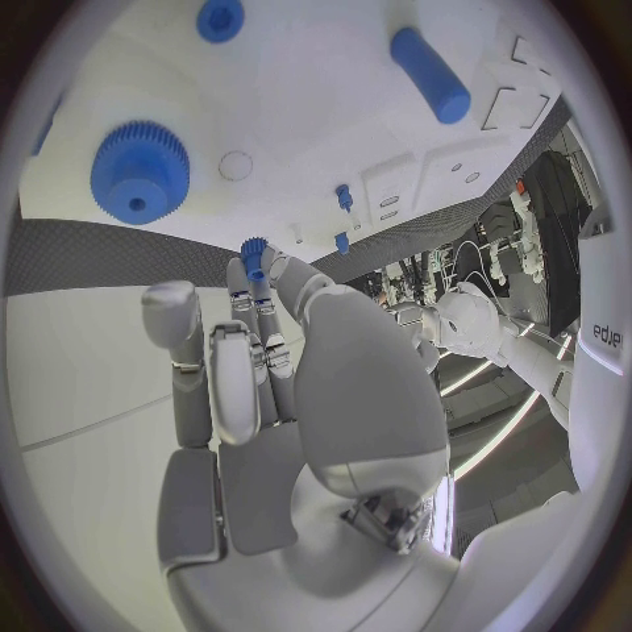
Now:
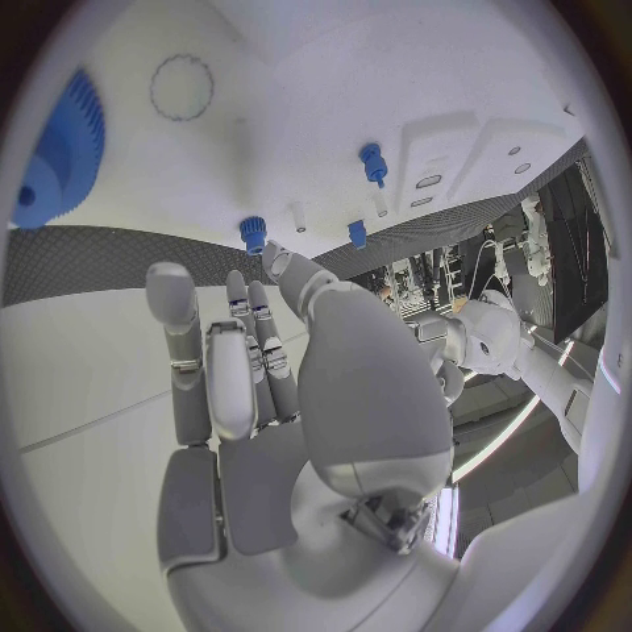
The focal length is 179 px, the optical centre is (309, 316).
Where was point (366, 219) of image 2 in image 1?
[348, 231]
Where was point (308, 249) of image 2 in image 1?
[305, 256]
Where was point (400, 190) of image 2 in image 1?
[369, 209]
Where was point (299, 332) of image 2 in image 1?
[296, 335]
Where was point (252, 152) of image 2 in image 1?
[270, 196]
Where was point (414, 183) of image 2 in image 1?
[377, 204]
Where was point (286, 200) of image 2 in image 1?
[289, 222]
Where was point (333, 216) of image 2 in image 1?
[322, 231]
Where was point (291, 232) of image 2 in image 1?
[292, 244]
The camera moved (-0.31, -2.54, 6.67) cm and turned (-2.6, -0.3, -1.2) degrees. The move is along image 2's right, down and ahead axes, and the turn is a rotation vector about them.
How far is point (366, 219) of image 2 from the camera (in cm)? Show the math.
Same point in image 1: (348, 231)
Lens distortion: too large to triangulate
Depth by eye ≈ 19.8 cm
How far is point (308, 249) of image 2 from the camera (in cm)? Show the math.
Same point in image 1: (305, 256)
Lens distortion: too large to triangulate
Depth by eye ≈ 25.4 cm
